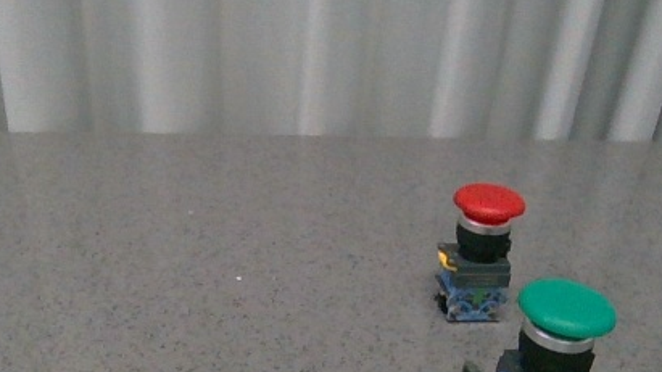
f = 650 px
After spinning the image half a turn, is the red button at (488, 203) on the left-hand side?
yes
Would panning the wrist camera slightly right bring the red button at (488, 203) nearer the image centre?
yes
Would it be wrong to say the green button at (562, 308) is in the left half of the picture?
yes
